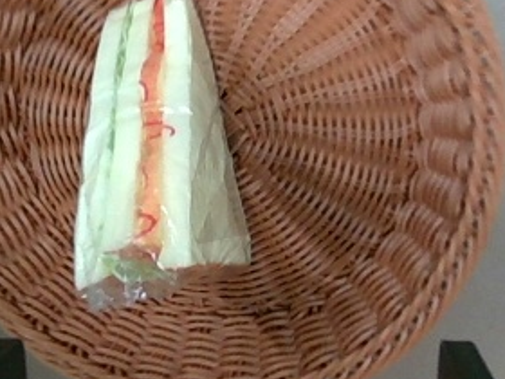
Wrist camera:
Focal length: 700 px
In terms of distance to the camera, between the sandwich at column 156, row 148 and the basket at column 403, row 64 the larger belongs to the basket.
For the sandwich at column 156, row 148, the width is 65 mm.
